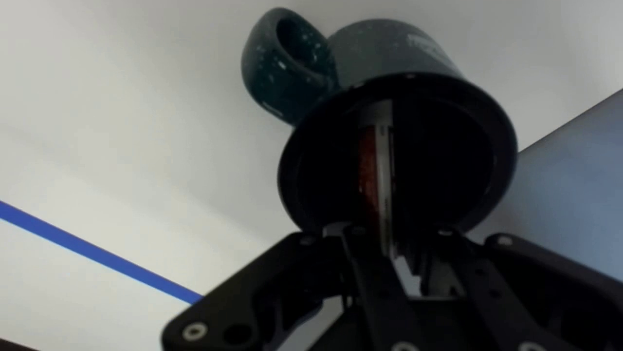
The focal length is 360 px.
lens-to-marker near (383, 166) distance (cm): 16.0
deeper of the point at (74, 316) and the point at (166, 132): point at (74, 316)
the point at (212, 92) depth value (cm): 23.6
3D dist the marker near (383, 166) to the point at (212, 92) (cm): 13.4
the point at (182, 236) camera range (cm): 32.9
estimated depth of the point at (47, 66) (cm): 22.5
